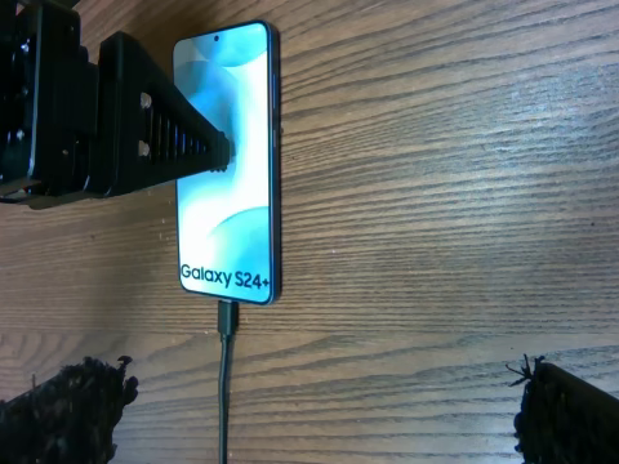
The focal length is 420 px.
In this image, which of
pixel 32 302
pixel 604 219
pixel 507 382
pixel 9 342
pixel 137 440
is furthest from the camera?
pixel 9 342

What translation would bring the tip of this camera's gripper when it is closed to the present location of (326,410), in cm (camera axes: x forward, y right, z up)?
(14.5, 0.7, -6.8)

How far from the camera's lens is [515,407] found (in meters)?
0.189

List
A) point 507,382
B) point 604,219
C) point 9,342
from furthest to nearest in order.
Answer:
1. point 9,342
2. point 507,382
3. point 604,219

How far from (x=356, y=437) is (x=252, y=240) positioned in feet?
0.412

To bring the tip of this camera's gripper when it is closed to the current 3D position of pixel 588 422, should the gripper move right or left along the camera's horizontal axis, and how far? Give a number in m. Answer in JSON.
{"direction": "right", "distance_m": 0.046}

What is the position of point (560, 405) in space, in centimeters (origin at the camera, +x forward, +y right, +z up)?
(8.0, 5.0, -3.4)

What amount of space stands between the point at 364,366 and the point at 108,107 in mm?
174

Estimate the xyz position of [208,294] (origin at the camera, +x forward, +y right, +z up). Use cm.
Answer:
(26.5, -6.3, -3.9)

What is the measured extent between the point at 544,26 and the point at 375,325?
6.20 inches

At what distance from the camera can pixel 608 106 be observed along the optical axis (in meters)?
0.160

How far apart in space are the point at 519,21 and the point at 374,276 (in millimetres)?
133

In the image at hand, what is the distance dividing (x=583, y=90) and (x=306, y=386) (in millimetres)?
203

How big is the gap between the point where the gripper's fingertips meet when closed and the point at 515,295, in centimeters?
12.6

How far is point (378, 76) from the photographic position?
0.205 metres

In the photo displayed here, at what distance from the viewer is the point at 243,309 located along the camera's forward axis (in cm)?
26.4

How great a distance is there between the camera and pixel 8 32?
0.167 m

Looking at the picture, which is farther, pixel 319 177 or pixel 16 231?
pixel 16 231

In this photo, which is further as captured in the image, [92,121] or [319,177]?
[319,177]

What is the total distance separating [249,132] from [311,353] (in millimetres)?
131

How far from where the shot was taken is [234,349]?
0.271 m

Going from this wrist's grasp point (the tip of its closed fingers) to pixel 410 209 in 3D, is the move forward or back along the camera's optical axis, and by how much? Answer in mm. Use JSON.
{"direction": "forward", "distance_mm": 109}

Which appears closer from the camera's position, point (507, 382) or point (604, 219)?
point (604, 219)

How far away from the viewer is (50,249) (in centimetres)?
36.1

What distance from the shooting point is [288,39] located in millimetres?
228

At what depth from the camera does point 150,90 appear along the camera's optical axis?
19.1 cm

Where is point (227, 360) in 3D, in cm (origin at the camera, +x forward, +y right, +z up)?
(27.3, -5.3, -8.3)
